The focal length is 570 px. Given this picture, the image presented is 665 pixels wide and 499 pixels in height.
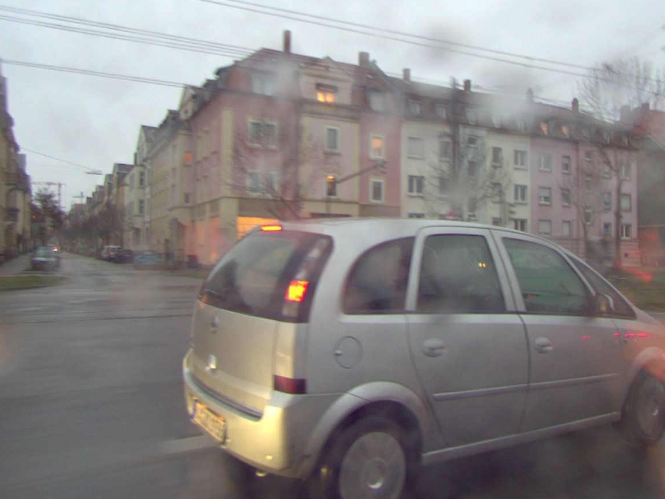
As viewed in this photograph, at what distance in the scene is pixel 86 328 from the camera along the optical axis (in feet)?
27.8

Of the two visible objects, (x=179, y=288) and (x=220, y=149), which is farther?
(x=220, y=149)

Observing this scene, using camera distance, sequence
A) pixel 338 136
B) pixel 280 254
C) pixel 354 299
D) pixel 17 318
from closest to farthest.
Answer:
pixel 280 254 < pixel 354 299 < pixel 17 318 < pixel 338 136

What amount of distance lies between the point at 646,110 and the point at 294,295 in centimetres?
2964

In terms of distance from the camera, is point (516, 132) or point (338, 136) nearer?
point (338, 136)

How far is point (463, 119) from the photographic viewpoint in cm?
4969

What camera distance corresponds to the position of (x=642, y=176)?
217 ft

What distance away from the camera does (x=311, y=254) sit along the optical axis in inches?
113

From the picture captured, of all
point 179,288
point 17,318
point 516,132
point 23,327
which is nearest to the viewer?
point 179,288

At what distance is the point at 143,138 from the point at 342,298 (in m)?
74.8

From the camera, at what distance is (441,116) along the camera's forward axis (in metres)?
48.9

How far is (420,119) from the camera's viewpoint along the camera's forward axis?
158ft

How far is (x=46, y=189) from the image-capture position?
201ft

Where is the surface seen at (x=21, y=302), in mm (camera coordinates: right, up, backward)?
(-6364, -1047, -11639)

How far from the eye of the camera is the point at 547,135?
5481 cm

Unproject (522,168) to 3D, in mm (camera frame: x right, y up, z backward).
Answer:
(17990, 7395, -53566)

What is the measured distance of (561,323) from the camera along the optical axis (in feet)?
12.7

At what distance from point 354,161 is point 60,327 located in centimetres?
3664

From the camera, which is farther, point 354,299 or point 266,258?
point 354,299

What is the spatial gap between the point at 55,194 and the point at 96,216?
49.5 ft

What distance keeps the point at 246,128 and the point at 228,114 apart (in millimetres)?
1623

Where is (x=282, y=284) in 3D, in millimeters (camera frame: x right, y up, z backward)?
(-245, -167, -2777)

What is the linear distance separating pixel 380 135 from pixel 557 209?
21.0 m
